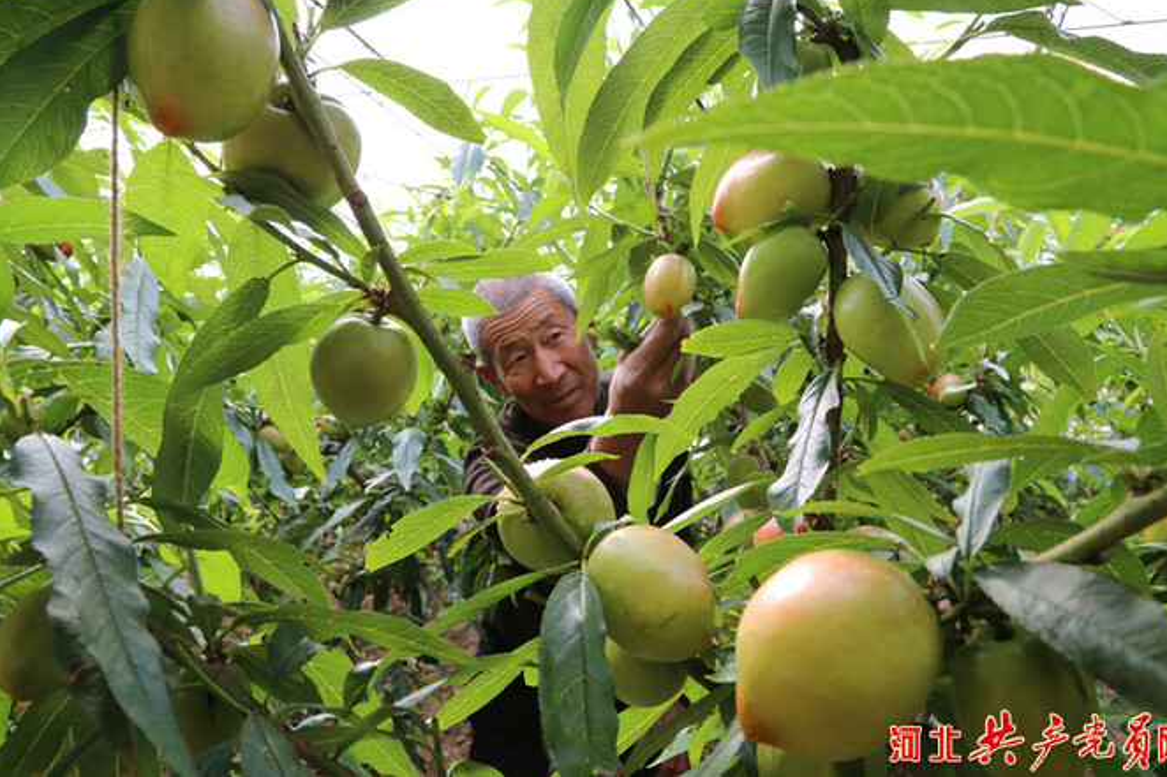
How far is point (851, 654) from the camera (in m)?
0.388
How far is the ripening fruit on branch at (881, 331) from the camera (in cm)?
62.3
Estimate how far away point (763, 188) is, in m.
0.646
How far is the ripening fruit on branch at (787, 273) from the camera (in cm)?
64.0
